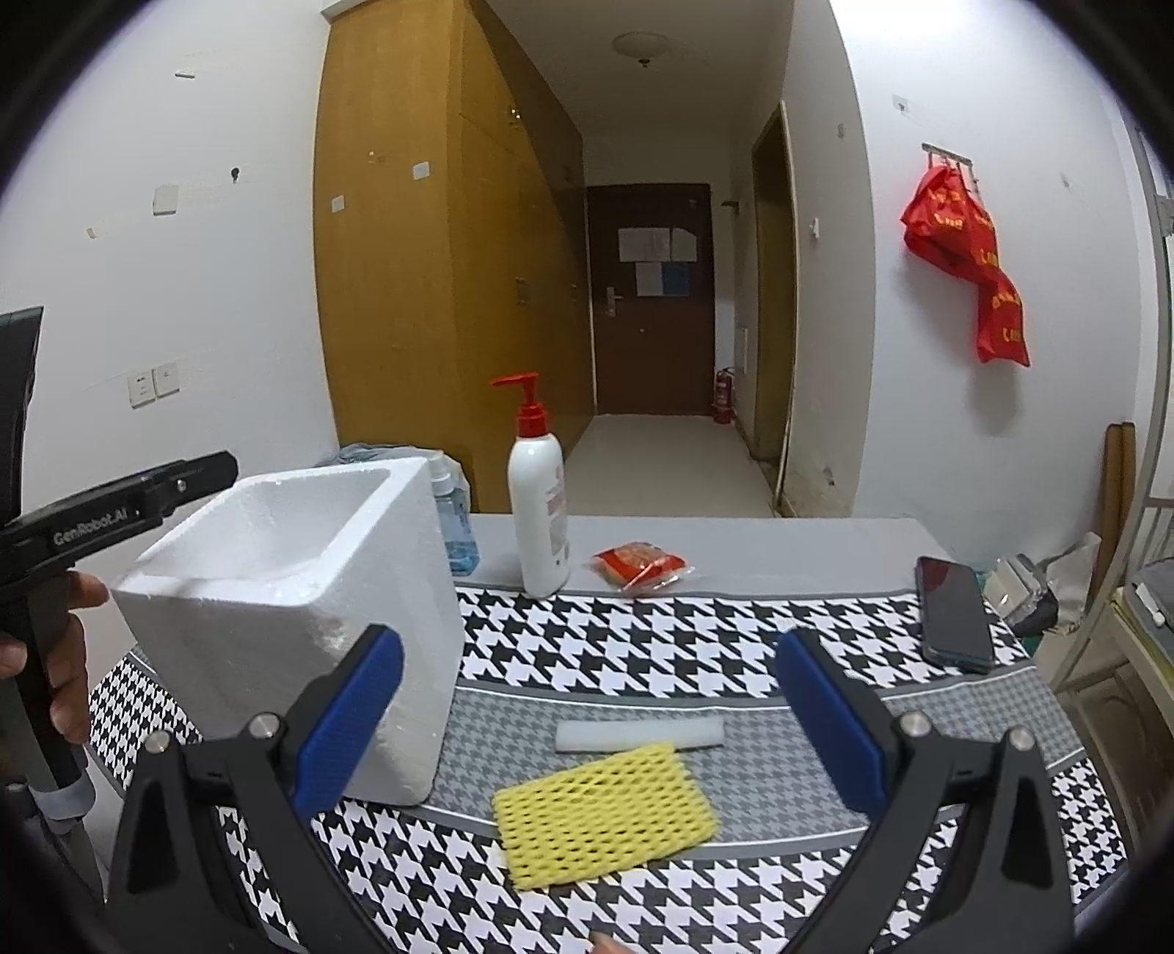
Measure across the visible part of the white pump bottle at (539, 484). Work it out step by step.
True size ≈ 5.0 cm
Endpoints: (508, 489), (564, 481)
Size in the image = √((564 - 508)² + (489 - 481)²) = 57 px
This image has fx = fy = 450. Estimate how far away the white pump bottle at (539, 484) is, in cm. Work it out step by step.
Distance from the camera = focal length · true size / size in the image = 450 · 5.0 / 57 = 39.5 cm
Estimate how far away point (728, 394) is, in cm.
352.5
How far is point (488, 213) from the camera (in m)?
1.450
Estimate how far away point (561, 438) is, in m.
2.822
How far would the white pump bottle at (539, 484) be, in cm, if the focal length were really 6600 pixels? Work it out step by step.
Distance from the camera = focal length · true size / size in the image = 6600 · 5.0 / 57 = 578.9 cm
